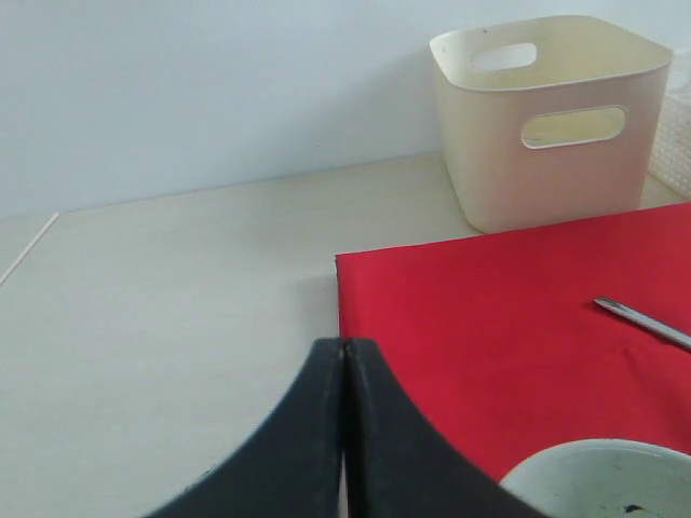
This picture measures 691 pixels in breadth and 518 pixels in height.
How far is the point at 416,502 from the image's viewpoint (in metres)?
0.061

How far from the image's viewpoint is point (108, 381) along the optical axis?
1.433ft

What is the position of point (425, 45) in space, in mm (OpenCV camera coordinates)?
(103, -237, 670)

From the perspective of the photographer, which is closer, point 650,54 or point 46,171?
point 650,54

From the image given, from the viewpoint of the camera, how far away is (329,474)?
68mm

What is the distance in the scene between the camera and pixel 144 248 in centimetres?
62.0

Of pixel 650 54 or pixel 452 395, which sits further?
pixel 650 54

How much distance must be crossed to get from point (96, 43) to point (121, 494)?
1.688 feet

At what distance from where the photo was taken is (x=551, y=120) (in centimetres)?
70.1

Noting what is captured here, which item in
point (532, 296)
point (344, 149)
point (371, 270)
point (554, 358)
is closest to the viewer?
point (554, 358)

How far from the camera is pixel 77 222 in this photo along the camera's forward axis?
709mm

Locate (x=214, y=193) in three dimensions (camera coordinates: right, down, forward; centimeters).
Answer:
(-17.6, -5.6, 72.4)

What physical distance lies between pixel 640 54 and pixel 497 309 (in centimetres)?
34.3

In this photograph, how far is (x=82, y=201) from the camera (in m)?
0.741

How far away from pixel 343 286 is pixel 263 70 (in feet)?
1.096

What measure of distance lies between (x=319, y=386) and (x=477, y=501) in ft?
0.120

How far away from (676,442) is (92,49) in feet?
2.244

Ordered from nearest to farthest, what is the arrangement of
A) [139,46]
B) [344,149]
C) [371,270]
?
[371,270] < [139,46] < [344,149]

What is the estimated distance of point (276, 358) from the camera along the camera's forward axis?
42.9 cm

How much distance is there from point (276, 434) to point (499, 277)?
400 mm

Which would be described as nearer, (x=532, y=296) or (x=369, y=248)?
(x=532, y=296)

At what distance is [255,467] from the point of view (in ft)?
0.224

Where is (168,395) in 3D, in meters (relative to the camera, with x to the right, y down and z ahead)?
(-0.134, 0.124, 0.412)
